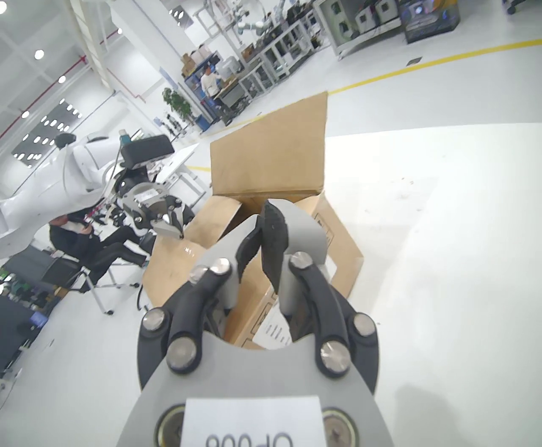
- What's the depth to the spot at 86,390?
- Approximately 150.1 centimetres.
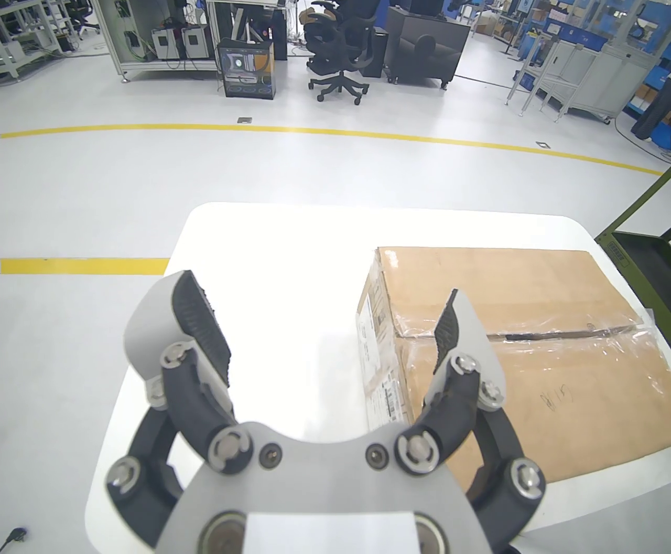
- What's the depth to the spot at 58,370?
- Approximately 74.7 centimetres.
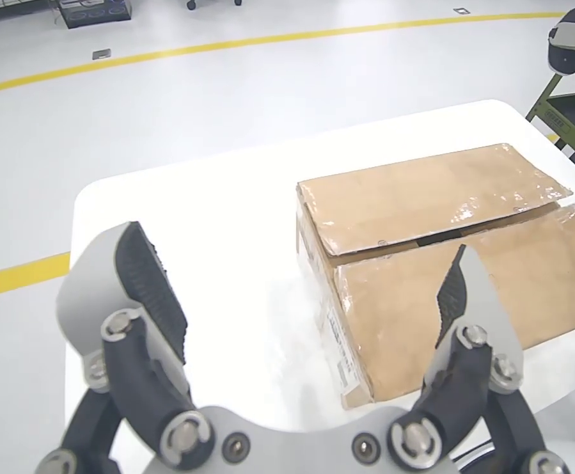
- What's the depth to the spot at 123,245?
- Approximately 9.5 centimetres.
